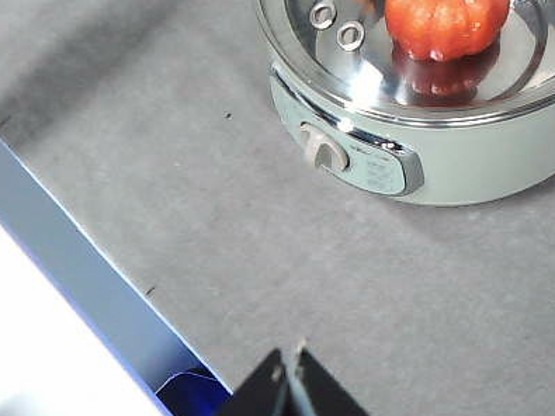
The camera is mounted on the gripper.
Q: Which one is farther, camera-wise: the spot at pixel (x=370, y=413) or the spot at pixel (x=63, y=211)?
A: spot at pixel (x=63, y=211)
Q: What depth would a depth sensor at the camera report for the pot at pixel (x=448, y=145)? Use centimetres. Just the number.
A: 35.8
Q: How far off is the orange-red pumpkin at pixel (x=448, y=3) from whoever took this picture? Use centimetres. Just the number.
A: 40.8
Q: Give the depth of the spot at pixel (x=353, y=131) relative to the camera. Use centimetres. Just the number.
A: 37.5
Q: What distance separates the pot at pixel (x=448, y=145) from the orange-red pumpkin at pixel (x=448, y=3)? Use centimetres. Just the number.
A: 10.7
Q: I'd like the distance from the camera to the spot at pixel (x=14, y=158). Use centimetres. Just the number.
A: 57.6
